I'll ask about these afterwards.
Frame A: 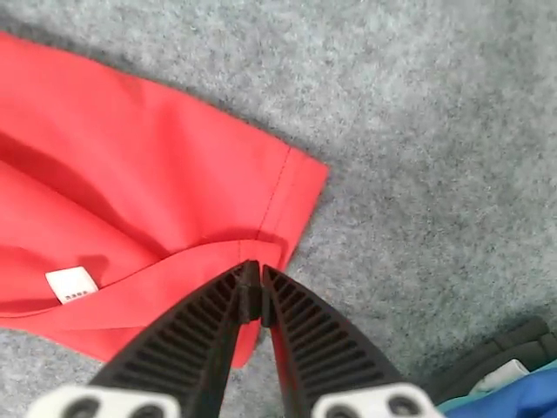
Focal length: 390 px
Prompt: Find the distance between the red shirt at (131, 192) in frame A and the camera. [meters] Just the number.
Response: 0.16

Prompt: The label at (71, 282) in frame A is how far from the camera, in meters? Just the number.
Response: 0.16

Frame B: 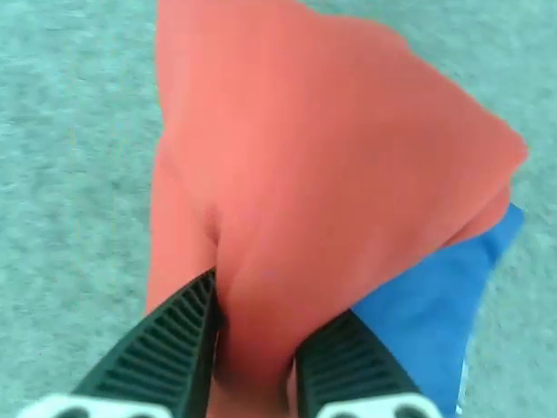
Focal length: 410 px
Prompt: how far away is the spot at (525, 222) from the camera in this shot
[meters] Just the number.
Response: 0.34

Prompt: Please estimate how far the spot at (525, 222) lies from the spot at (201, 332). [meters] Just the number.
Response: 0.33

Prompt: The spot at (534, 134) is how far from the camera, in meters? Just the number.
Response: 0.35

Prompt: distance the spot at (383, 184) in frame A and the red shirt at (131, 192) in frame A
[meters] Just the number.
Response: 0.11

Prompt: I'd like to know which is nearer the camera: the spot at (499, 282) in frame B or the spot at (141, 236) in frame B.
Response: spot at (141, 236) in frame B

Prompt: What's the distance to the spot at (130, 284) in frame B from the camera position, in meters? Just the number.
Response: 0.28

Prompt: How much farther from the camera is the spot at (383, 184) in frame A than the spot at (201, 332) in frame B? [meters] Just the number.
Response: 0.08

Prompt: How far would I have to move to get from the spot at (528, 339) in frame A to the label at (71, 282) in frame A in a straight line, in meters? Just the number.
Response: 0.21

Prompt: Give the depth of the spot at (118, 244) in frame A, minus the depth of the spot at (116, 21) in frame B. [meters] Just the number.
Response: -0.13

